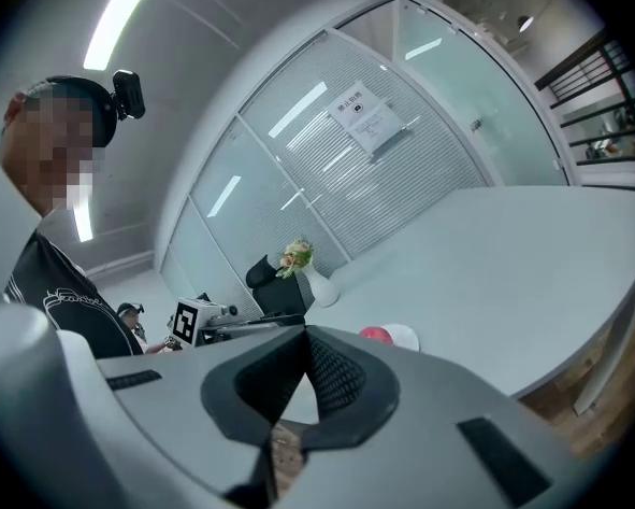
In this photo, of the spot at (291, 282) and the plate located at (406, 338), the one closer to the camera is the plate located at (406, 338).
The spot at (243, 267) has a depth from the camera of 1.580 m.
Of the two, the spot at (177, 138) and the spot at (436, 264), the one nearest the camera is the spot at (436, 264).
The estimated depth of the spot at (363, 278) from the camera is 0.710 m.
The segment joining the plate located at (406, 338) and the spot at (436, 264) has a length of 0.252 m.
